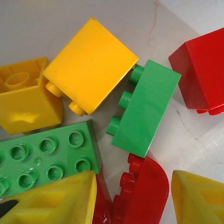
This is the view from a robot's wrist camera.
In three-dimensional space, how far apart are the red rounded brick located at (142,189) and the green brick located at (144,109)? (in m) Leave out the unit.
0.043
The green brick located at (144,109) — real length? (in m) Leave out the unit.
0.047
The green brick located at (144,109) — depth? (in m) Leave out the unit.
0.094
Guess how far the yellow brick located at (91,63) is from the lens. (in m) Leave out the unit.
0.091
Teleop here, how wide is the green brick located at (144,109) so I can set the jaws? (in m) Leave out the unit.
0.024
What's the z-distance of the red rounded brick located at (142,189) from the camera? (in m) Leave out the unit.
0.098
